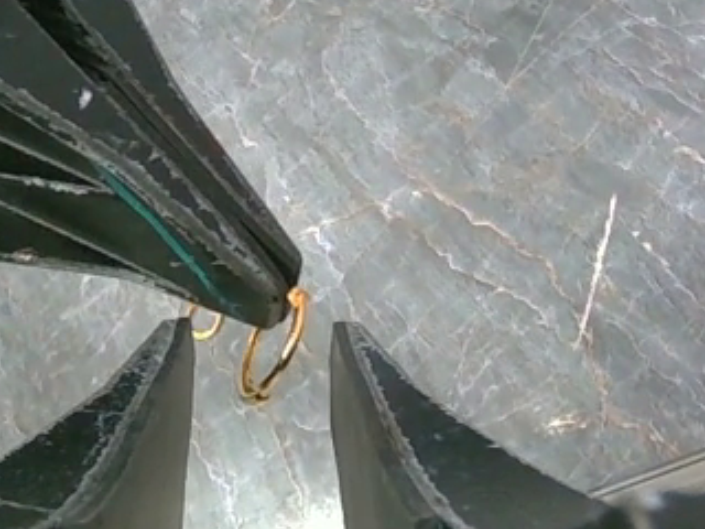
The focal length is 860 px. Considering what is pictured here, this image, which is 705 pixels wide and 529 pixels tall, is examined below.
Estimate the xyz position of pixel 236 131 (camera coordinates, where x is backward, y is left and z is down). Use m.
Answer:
(-0.460, 0.063, -0.072)

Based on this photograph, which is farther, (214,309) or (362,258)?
(362,258)

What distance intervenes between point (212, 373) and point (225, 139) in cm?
13.0

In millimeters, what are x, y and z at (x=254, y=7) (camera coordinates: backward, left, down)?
(-490, 57, -149)

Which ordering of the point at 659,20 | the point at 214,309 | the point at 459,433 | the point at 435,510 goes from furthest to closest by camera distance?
the point at 659,20 → the point at 214,309 → the point at 459,433 → the point at 435,510

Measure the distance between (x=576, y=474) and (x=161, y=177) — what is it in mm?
250

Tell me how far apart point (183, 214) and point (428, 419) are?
5.5 cm

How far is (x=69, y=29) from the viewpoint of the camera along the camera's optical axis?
123mm

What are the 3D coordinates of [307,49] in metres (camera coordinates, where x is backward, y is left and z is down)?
(-0.462, 0.025, -0.117)

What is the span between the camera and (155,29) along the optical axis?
0.52m

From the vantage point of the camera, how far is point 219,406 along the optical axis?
0.40 meters

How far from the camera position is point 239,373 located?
1.321 feet

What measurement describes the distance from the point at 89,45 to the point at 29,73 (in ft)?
0.04

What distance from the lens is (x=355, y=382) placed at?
0.374ft

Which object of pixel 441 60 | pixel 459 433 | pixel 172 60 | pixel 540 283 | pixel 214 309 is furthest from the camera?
pixel 172 60

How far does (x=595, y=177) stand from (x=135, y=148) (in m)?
0.28

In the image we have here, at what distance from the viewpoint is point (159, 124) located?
13.3cm

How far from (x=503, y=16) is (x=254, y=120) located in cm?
13.8

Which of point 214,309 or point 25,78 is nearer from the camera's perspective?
point 25,78

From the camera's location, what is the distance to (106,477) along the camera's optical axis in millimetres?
82

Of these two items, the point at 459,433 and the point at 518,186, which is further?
the point at 518,186

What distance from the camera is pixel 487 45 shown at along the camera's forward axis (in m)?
0.42

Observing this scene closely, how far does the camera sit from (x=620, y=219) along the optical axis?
1.196ft
